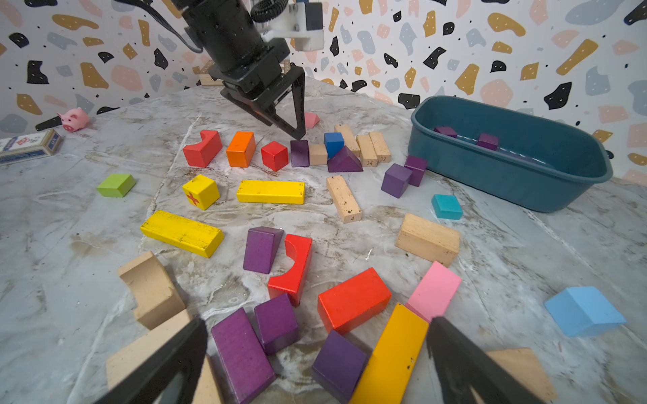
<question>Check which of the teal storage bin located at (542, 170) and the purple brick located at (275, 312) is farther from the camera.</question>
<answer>teal storage bin</answer>
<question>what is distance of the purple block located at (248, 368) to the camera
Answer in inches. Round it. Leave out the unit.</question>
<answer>7</answer>
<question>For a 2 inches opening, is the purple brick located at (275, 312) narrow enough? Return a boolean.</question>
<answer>True</answer>
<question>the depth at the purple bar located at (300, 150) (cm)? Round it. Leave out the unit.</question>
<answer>37</answer>
